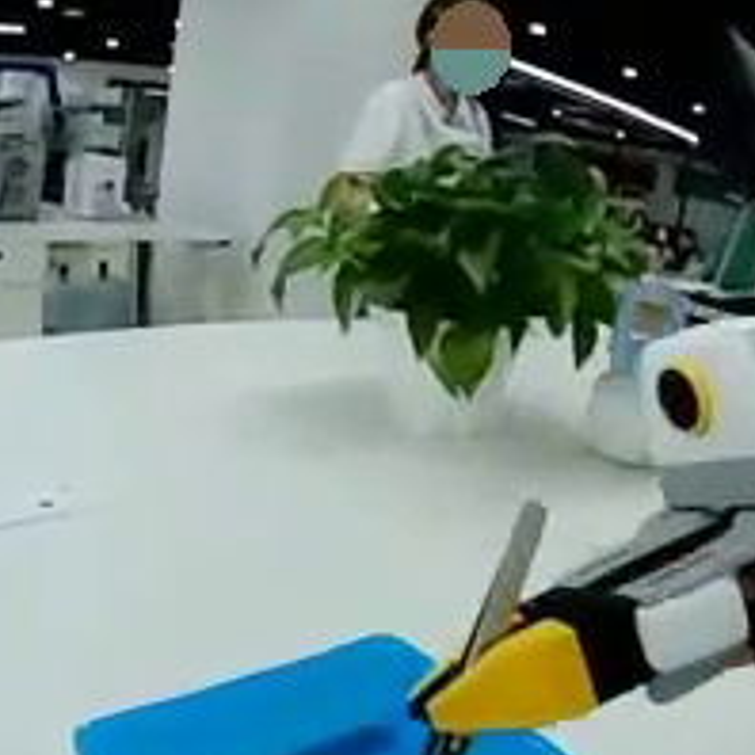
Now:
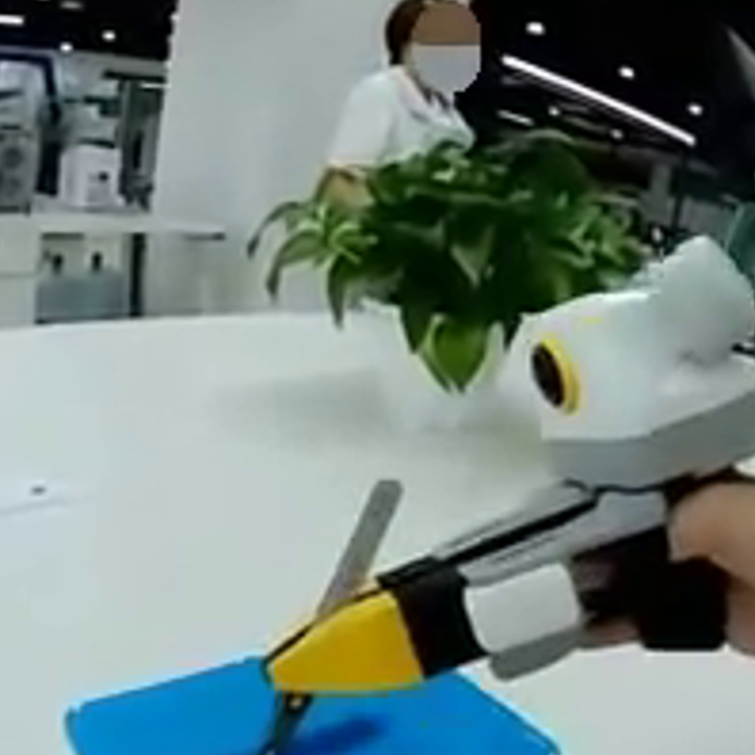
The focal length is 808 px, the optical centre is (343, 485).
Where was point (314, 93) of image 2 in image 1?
[319, 98]
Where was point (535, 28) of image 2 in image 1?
[538, 30]
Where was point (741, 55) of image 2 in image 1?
[744, 53]
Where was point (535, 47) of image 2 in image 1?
[538, 49]
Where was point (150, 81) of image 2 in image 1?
[154, 89]
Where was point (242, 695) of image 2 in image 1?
[256, 711]
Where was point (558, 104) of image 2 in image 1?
[560, 106]
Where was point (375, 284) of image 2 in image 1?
[381, 290]
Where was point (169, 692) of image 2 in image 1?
[178, 706]
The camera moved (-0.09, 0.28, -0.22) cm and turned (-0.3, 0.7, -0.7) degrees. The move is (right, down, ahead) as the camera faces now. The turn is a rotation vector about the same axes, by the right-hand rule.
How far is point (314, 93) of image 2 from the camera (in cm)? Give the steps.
Match in image 1: (319, 98)
Lens distortion: too large to triangulate
Estimated depth: about 269.4 cm
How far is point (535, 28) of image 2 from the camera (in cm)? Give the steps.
Match in image 1: (538, 30)
Lens distortion: too large to triangulate
Estimated depth: about 434.7 cm
